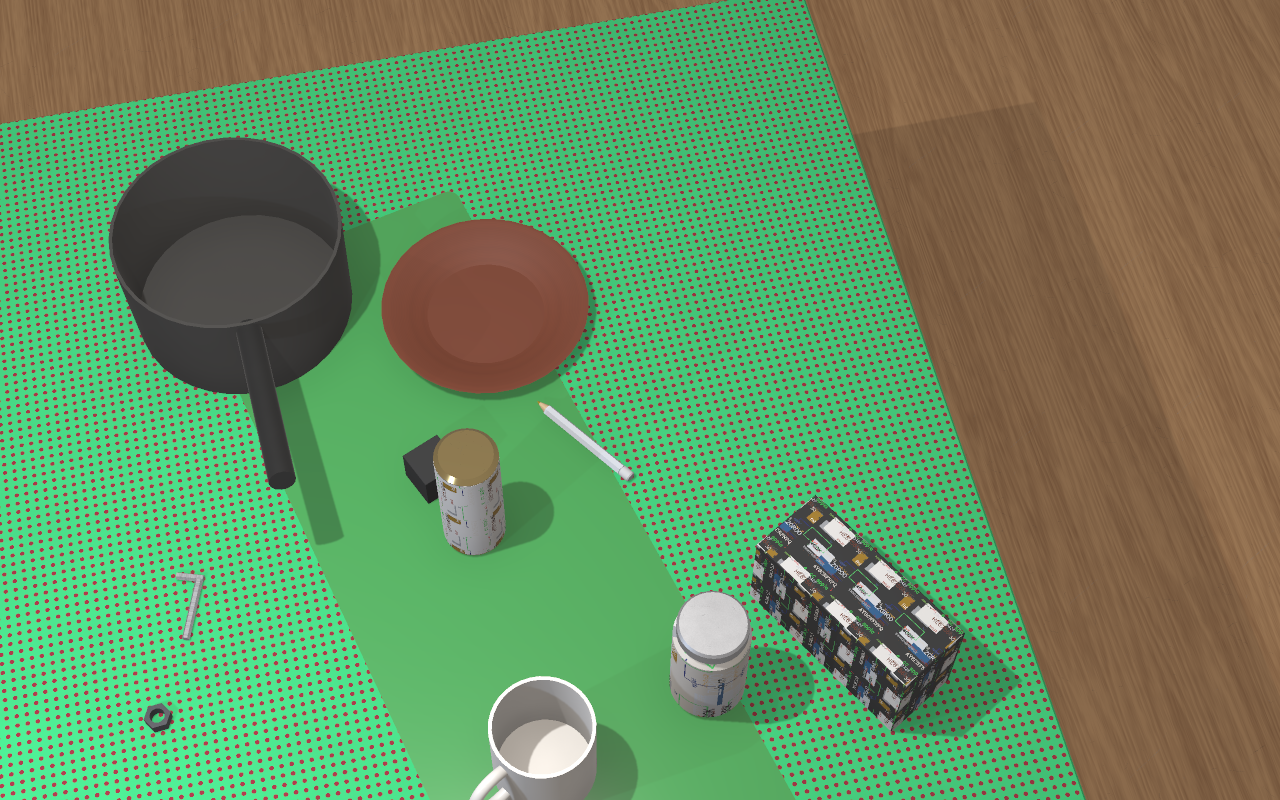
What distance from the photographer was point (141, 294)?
1.901 m

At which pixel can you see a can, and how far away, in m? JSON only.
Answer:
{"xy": [470, 491], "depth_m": 1.675}

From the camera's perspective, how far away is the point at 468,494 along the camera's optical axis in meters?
1.679

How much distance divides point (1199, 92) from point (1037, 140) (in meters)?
0.269

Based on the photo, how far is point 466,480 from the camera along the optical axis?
1.666m

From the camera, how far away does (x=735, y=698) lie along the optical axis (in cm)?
169.2

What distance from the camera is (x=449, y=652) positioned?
5.693ft

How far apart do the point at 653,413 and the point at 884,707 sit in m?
0.344

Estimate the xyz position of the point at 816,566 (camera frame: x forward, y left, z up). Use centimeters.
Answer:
(167.2, -14.1, -13.3)

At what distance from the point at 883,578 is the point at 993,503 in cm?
115.3

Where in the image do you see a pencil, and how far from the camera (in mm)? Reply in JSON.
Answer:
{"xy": [587, 441], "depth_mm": 1827}

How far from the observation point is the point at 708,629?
161.5cm

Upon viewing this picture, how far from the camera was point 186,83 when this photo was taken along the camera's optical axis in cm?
312.3

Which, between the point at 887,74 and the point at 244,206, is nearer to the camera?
the point at 244,206

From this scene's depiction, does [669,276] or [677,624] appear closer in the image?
[677,624]

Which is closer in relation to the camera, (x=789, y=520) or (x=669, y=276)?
(x=789, y=520)

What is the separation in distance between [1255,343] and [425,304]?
4.808 ft

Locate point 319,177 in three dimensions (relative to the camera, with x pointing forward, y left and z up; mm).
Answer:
(1840, 282, 196)

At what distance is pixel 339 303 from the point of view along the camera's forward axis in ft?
6.070
